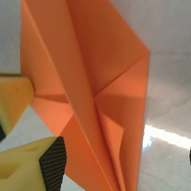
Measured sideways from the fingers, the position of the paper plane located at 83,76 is 3.0 centimeters left.
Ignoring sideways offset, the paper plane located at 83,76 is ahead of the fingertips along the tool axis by 6.4 centimeters.
